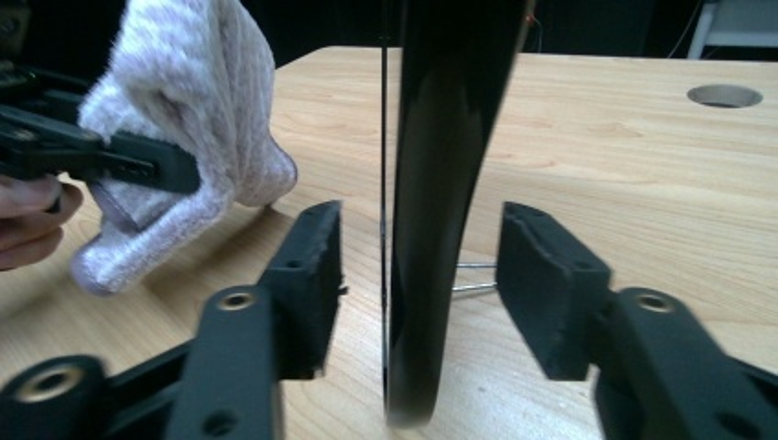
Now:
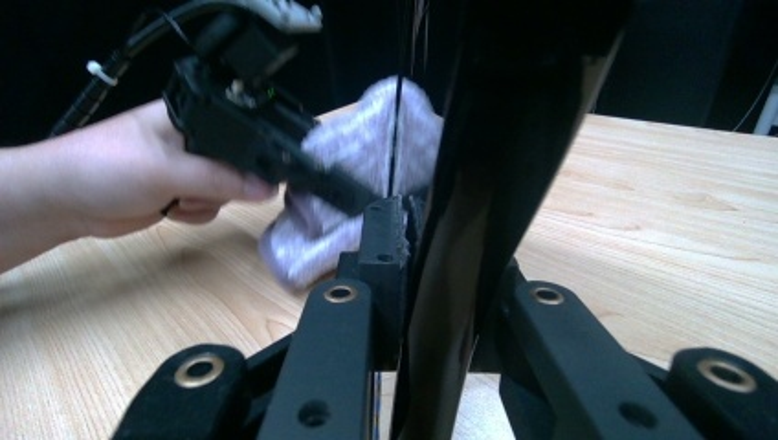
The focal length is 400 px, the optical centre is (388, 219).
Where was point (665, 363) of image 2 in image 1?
hidden
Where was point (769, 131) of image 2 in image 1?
[702, 51]
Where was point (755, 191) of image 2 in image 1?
[660, 115]
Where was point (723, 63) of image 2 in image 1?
out of view
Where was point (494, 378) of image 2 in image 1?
hidden
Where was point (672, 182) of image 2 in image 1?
[587, 115]
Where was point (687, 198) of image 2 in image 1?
[599, 130]
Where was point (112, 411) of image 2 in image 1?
hidden
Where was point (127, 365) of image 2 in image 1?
hidden
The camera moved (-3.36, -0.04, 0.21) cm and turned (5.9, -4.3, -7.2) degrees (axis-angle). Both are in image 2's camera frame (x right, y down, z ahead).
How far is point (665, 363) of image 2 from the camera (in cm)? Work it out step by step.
Match in image 1: hidden, so can't triangulate
Depth by eye ≈ 18.8 cm
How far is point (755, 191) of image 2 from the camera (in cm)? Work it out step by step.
Match in image 1: (660, 115)
Lens distortion: small
With the camera's turn undone = (660, 115) rotated by (-5.9, 4.3, 7.2) degrees = (710, 191)
Shift in x = 710 - 755 = -45 px
Pixels from centre = 710 - 388 = 322 px
Depth = (focal length * move right - pixels from centre * move ahead) / shift = (400 * (-3.36) - 322 * 0.21) / (-45) = (-1344 - 67.62) / (-45) = -1411.62 / (-45) = 31.4 cm
